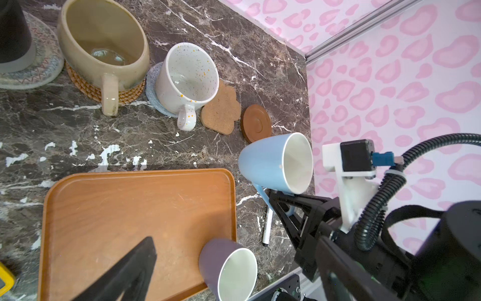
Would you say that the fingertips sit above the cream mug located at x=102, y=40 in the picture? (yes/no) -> No.
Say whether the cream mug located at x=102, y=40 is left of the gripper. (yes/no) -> yes
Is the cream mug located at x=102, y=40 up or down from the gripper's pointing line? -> In the tool frame, pointing straight at the cream mug located at x=102, y=40 requires the gripper to move up.
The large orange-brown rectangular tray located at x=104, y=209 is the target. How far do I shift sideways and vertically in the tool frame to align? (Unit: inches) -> It's 7.8 inches left and 4.2 inches down in the gripper's frame.
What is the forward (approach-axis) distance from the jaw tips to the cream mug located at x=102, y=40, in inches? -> 9.8 inches ahead.
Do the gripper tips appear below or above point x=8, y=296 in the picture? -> In the picture, the gripper tips are above point x=8, y=296.
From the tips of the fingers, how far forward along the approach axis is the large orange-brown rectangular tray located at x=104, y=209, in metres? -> It's 0.137 metres.
